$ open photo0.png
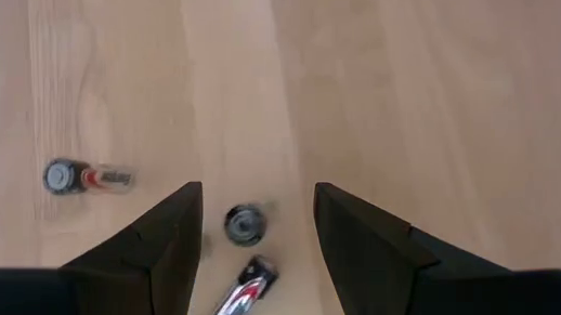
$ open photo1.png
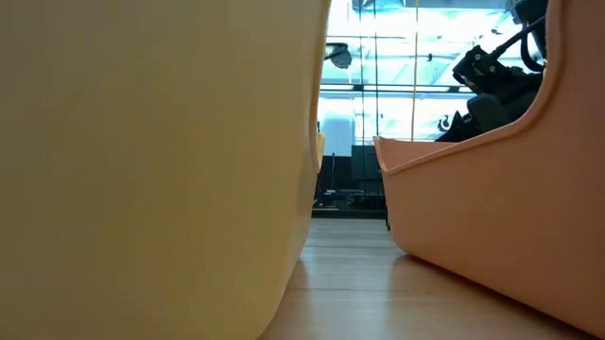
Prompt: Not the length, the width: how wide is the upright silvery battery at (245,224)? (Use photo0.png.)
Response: 1.4cm

